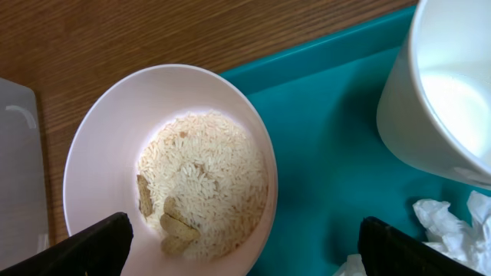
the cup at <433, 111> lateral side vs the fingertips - right
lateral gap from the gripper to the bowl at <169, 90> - 43 mm to the left
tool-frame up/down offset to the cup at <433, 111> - 51 mm up
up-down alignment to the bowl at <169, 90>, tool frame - 34 mm up
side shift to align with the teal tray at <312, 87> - 42 mm to the right
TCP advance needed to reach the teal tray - 82 mm
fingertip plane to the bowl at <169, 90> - 70 mm
